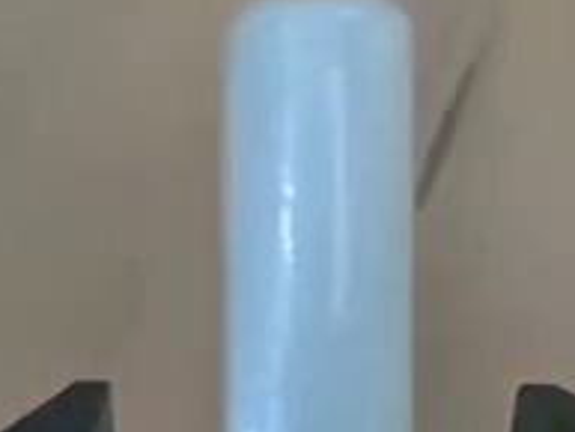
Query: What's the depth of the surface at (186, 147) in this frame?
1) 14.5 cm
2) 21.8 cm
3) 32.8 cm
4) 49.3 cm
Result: 1) 14.5 cm
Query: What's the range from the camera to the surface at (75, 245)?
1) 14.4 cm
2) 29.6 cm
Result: 1) 14.4 cm
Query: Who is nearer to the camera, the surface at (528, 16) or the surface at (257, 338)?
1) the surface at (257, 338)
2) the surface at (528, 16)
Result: 1) the surface at (257, 338)
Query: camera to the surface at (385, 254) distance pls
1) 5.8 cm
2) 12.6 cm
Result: 2) 12.6 cm
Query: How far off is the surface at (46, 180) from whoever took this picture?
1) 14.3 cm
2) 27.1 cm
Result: 1) 14.3 cm
